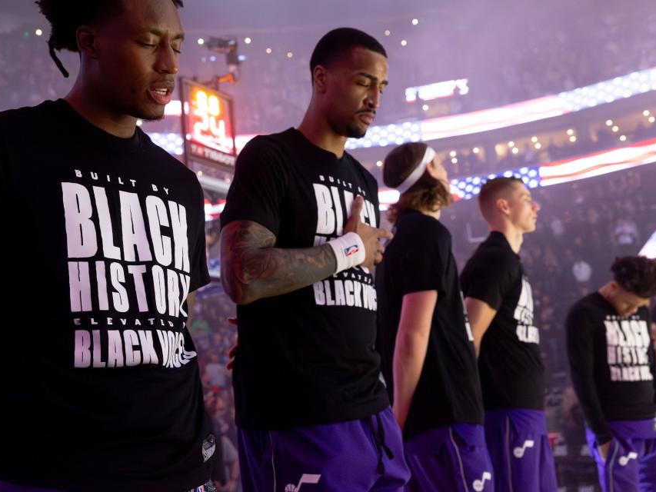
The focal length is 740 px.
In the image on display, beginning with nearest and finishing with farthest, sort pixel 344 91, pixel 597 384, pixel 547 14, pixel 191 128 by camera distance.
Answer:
pixel 344 91, pixel 597 384, pixel 191 128, pixel 547 14

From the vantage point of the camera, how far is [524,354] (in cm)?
398

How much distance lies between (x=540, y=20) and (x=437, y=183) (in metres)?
25.0

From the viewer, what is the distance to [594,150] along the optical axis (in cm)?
2214

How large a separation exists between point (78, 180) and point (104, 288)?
0.24 metres

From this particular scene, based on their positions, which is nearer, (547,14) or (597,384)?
(597,384)

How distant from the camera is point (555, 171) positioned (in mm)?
22010

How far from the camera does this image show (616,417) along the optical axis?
17.1ft

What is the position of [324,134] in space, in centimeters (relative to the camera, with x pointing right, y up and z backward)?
(-1, 39, -257)

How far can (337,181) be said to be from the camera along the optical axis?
2476mm

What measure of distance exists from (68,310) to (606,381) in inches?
181

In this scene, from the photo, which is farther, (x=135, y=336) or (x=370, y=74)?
(x=370, y=74)

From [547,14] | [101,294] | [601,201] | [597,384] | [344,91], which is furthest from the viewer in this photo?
[547,14]

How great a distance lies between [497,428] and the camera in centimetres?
381

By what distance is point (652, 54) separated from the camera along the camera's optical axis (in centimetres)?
2250

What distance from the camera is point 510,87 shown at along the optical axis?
25.8 metres

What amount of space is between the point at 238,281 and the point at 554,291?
58.0 feet

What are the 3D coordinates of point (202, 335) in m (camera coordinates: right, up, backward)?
(-2.72, -1.94, -15.96)

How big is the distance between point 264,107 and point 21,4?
28.3 feet

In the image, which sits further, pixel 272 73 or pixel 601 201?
pixel 272 73

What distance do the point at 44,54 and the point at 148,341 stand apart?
23.8 m

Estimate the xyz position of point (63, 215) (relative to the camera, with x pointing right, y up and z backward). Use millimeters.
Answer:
(-532, 61, -1477)

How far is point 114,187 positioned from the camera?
1579 mm
